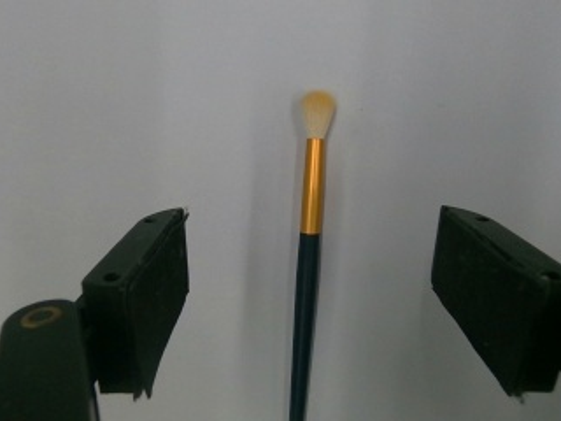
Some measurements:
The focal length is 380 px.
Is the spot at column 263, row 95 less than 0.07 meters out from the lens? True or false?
False
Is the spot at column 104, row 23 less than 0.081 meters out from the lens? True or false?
False
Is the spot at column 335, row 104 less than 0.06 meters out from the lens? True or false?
False
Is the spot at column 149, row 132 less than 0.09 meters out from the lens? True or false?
False
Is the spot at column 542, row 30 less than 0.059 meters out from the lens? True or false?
False
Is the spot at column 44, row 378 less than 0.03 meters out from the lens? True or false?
False
